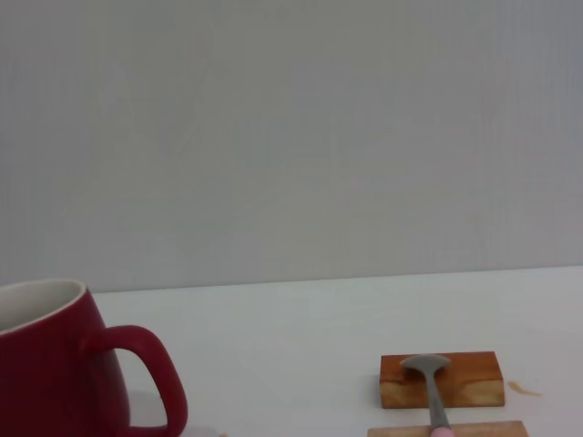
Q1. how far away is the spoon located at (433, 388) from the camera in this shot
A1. Depth: 0.26 m.

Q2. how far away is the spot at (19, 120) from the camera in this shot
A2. Depth: 0.50 m.

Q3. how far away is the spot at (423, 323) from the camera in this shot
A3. Depth: 0.39 m.

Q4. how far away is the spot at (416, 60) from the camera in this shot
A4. Depth: 0.43 m.

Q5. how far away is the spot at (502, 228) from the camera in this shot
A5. Depth: 0.46 m.

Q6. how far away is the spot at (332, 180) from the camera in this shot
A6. Depth: 0.47 m.

